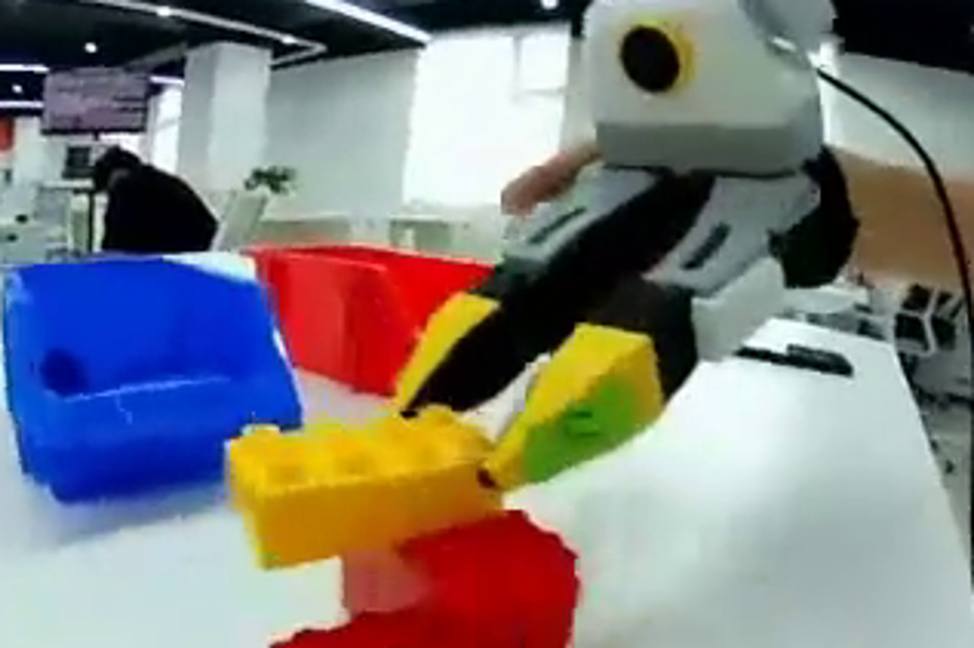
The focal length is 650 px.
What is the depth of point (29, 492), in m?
0.212
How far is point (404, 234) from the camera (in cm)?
465.3
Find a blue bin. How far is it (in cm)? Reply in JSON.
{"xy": [142, 360], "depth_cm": 33.9}
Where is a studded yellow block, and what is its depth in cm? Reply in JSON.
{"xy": [327, 489], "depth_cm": 13.1}
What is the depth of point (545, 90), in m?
4.808
